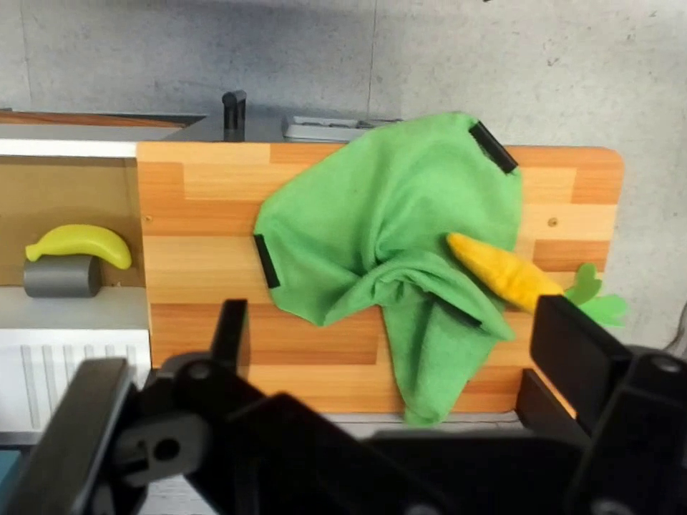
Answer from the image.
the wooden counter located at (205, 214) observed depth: 42.2cm
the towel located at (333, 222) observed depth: 39.7cm
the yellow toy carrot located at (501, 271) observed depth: 39.3cm
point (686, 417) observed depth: 9.7cm
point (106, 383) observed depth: 10.5cm
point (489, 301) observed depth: 38.2cm
